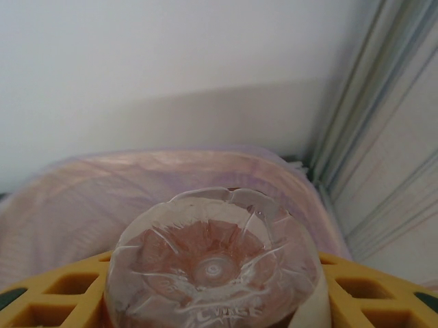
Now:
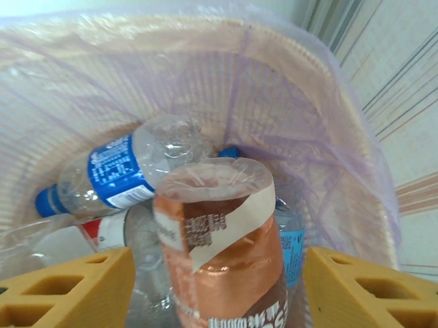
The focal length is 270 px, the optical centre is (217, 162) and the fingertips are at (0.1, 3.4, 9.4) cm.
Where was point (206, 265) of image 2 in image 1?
out of view
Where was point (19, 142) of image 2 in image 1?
[78, 229]
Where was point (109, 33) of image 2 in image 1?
[160, 163]
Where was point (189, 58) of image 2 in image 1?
[213, 177]
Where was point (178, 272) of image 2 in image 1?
out of view
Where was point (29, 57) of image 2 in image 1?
[102, 174]
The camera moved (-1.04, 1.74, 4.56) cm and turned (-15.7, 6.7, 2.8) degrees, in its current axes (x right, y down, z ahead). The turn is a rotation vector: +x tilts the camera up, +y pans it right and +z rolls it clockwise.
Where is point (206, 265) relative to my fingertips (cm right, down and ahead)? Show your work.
In image 1: out of view, so can't triangulate
Depth: about 10.7 cm
Right of the camera = (x - centre x) * depth / focal length = (206 - 217) * 10.7 / 270 = -0.4 cm
Down from the camera = (y - centre y) * depth / focal length = (265 - 162) * 10.7 / 270 = 4.1 cm
From the fingertips = (right, down, depth) - fingertips = (-0.4, 4.1, 10.7) - (0.1, 3.4, 9.4) = (-0.5, 0.7, 1.3) cm
Between the fingers? maybe
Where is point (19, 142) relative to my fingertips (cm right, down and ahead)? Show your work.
In image 1: (78, 229)
Lens distortion: small
Without the rotation = (78, 229) rotated by (15.7, -6.7, -2.8) degrees = (43, 163)
Parallax in x = 43 - 19 = 24 px
Pixels from centre = 43 - 217 = -174 px
Depth = (focal length * move right - pixels from centre * move ahead) / parallax = (270 * (-1.04) - (-174) * 4.56) / 24 = (-280.8 - (-793.44)) / 24 = 512.64 / 24 = 21.4 cm
Right of the camera: about -15.9 cm
Down from the camera: about -1.6 cm
From the fingertips = (right, down, depth) - fingertips = (-15.9, -1.6, 21.4) - (0.1, 3.4, 9.4) = (-16.0, -5.0, 12.0) cm
Between the fingers? no
